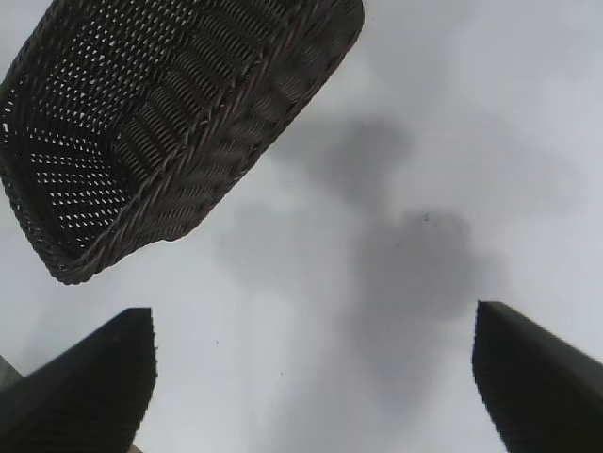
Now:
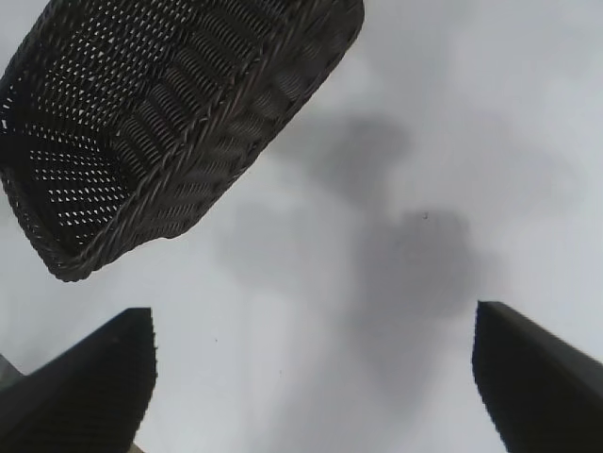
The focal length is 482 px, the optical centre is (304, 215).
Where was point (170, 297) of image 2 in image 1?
[170, 299]
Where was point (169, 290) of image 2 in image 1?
[169, 292]
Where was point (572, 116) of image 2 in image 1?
[571, 117]
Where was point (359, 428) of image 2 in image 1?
[359, 430]
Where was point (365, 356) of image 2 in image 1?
[365, 357]
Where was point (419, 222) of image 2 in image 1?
[419, 223]
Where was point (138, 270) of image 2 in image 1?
[139, 272]
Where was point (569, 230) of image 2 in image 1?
[569, 231]
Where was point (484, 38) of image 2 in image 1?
[483, 40]
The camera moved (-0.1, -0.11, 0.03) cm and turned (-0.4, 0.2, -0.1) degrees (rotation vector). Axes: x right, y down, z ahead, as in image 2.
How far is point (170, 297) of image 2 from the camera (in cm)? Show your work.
In image 1: (170, 299)
Lens distortion: small
Without the rotation = (170, 299) rotated by (0.4, -0.2, 0.1) degrees = (168, 295)
Parallax in x = 168 - 170 = -2 px, too small to triangulate
Estimated depth ≈ 35.5 cm
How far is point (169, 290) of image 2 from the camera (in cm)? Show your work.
In image 1: (169, 292)
Lens distortion: small
Without the rotation = (169, 292) rotated by (0.4, -0.2, 0.1) degrees = (167, 288)
Parallax in x = 167 - 169 = -2 px, too small to triangulate
Estimated depth ≈ 35.7 cm
